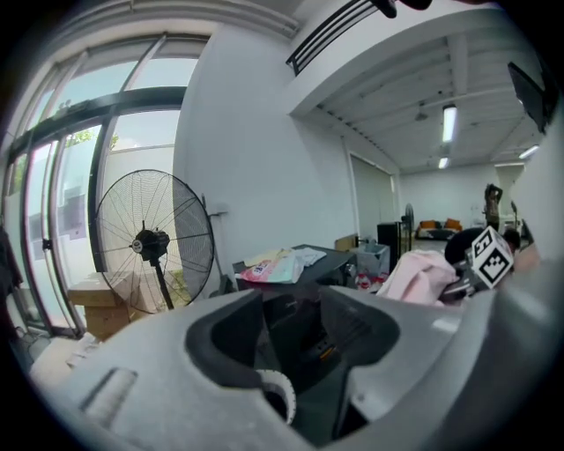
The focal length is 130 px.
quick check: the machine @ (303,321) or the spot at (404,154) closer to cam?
machine @ (303,321)
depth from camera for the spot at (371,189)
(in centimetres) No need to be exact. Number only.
277
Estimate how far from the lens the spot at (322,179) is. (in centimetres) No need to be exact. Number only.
168
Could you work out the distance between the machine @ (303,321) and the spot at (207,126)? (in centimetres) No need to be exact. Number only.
153
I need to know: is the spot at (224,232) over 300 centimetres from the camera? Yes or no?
No
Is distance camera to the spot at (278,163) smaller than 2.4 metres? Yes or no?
Yes
